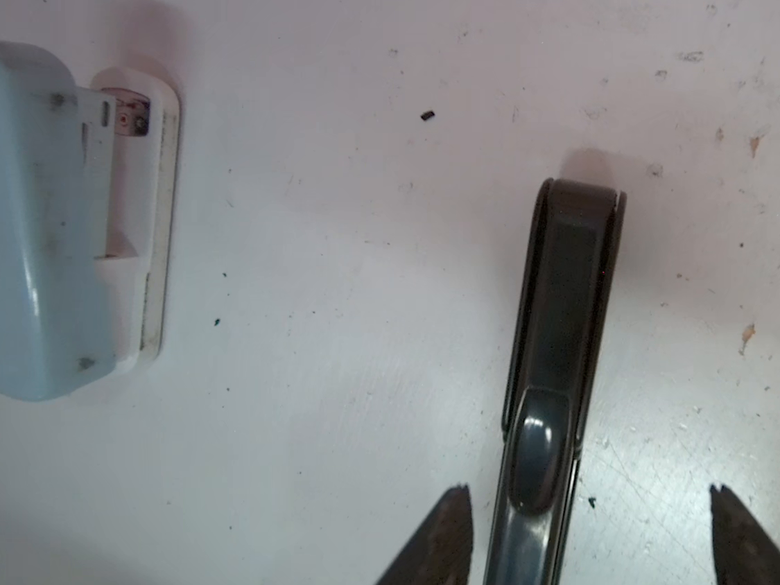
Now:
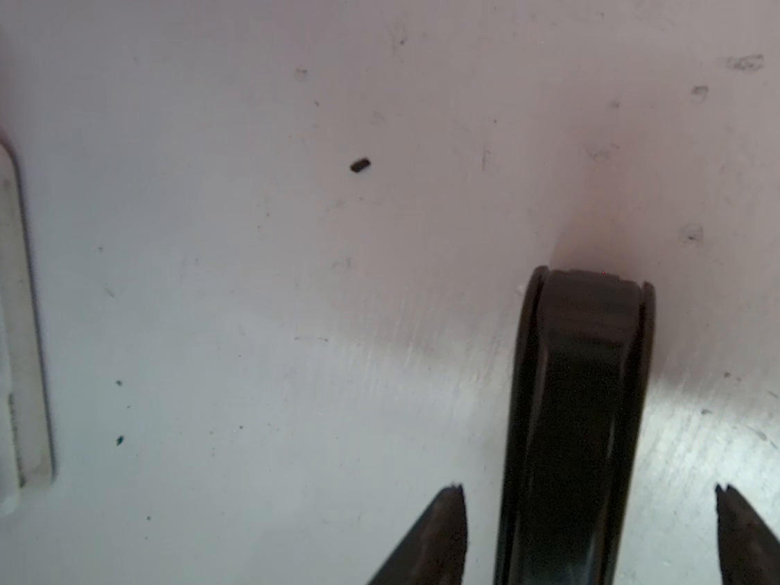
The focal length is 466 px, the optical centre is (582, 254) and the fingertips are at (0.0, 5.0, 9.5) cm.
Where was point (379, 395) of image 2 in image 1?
[422, 287]
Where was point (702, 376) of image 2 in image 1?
[661, 276]
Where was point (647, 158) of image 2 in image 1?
[625, 117]
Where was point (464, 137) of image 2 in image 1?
[501, 99]
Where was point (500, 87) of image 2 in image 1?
[528, 66]
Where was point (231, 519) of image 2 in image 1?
[294, 390]
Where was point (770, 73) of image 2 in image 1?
[707, 63]
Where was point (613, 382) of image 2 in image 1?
[594, 243]
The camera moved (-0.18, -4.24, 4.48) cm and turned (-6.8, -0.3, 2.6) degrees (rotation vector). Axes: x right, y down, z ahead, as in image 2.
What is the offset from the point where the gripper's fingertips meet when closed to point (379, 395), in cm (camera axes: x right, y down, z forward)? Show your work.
In image 1: (422, 287)
Lens distortion: small
Without the rotation = (422, 287) rotated by (6.8, 0.3, -2.6) degrees = (425, 239)
Parallax in y = 239 - 395 = -156 px
Pixels from centre = 239 - 254 = -15 px
Depth = (focal length * move down - pixels from centre * move ahead) / parallax = (466 * (-4.24) - (-15) * 4.48) / (-156) = (-1975.84 - (-67.2)) / (-156) = -1908.64 / (-156) = 12.2 cm
Right of the camera ~ -5.3 cm
Down from the camera ~ 3.5 cm
Offset = (right, down, depth) - fingertips = (-5.3, 3.5, 12.2) - (0.0, 5.0, 9.5) = (-5.3, -1.5, 2.7) cm
Between the fingers? no
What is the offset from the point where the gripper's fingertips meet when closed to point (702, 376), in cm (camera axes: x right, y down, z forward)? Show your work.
In image 1: (661, 276)
Lens distortion: small
Without the rotation = (661, 276) rotated by (6.8, 0.3, -2.6) degrees = (663, 217)
Parallax in y = 217 - 376 = -159 px
Pixels from centre = 217 - 254 = -37 px
Depth = (focal length * move down - pixels from centre * move ahead) / parallax = (466 * (-4.24) - (-37) * 4.48) / (-159) = (-1975.84 - (-165.76)) / (-159) = -1810.08 / (-159) = 11.4 cm
Right of the camera ~ 3.0 cm
Down from the camera ~ 2.8 cm
Offset = (right, down, depth) - fingertips = (3.0, 2.8, 11.4) - (0.0, 5.0, 9.5) = (3.0, -2.2, 1.9) cm
Between the fingers? no
